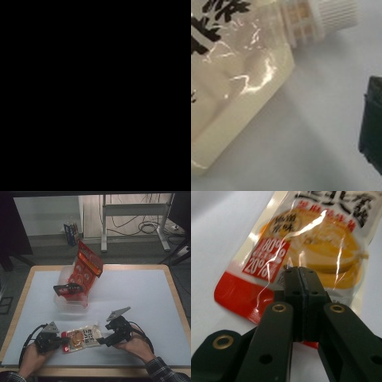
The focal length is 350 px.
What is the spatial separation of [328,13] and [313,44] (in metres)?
0.021

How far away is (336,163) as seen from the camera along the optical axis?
0.145 metres

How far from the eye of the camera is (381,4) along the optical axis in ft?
0.551

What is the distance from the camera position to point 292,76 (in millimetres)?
157

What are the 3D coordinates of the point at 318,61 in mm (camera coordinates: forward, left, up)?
(159, -13, 15)

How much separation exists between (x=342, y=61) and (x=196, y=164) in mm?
76

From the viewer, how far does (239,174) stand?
0.468ft

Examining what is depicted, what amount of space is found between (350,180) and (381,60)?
52mm

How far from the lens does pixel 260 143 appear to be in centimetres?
14.7

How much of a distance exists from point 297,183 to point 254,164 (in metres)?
0.018

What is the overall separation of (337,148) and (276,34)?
0.052 meters

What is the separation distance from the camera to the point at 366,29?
16.4 centimetres

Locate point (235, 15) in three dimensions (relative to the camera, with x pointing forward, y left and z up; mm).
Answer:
(152, 23, 35)

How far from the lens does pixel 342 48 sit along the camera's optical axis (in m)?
0.161

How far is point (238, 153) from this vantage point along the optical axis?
0.477 ft

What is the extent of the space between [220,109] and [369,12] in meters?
0.081

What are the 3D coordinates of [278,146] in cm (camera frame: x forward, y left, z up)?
(14.7, 0.4, -2.1)

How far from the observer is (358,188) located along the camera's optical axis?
14.1 centimetres
